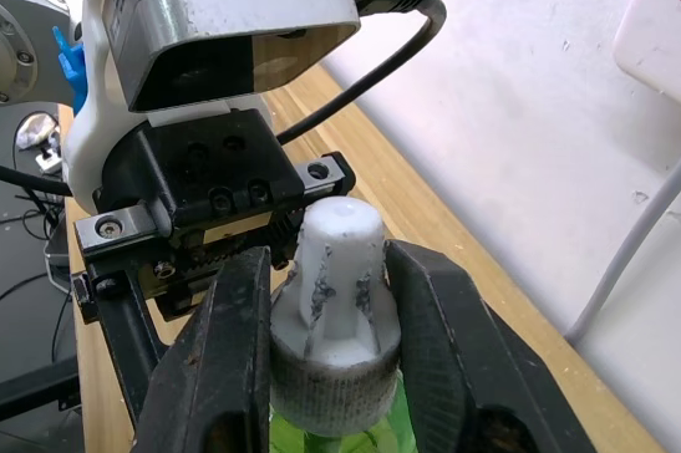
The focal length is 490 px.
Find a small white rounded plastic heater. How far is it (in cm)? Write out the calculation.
Location: (335, 334)
Endpoints: (335, 197), (335, 436)
Size in pixels = 436 − 197 = 239 px
True size ≈ 4.4 cm
Distance from the camera = focal length × true size / size in pixels = 490 × 4.4 / 239 = 9.0 cm
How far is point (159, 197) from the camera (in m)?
0.119
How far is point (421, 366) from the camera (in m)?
0.076
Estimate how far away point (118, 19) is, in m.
0.086
